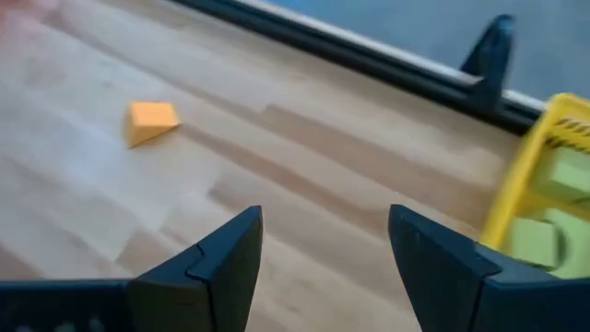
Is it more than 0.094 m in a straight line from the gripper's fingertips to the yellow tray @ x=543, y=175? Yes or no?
Yes.
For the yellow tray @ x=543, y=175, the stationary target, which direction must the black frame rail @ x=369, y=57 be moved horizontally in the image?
right
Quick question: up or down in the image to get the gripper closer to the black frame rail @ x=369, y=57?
up
